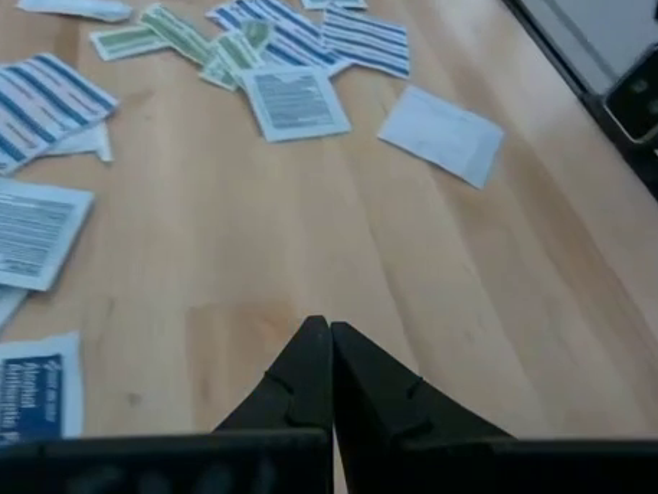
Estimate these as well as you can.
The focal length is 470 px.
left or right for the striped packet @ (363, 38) right
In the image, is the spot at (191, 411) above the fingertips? nope
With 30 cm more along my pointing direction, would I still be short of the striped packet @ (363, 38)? nope
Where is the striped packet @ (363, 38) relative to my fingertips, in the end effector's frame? 3.6 cm right, 8.7 cm up, 23.7 cm forward
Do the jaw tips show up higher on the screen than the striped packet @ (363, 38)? nope
